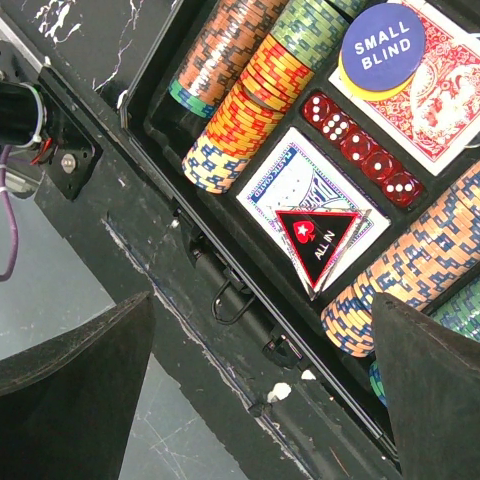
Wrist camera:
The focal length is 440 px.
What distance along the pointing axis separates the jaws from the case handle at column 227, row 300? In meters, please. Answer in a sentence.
In the pointing direction, the distance still to close between the jaws and the case handle at column 227, row 300 is 0.103 m.
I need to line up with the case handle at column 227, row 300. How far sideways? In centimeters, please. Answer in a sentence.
The side offset from the fingertips to the case handle at column 227, row 300 works out to 2.7 cm left.
